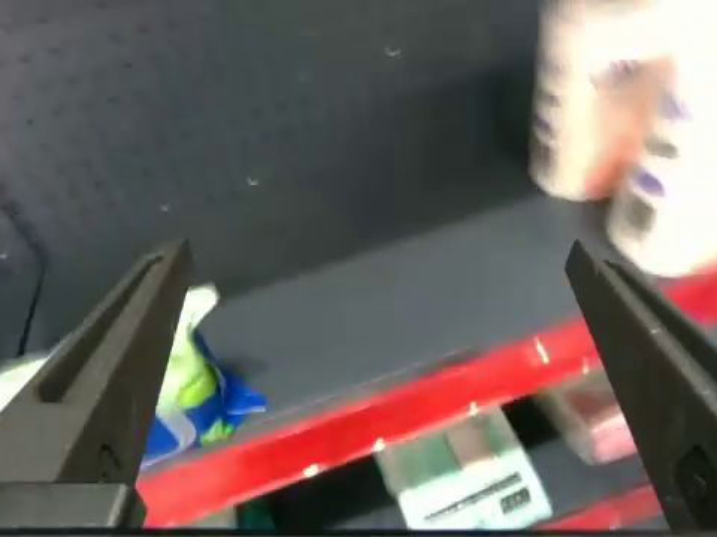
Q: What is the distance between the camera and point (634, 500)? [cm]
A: 65
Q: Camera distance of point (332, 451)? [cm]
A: 33
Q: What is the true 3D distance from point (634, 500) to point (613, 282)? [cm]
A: 69
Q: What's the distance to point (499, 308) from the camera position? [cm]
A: 38
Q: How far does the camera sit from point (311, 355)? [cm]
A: 36
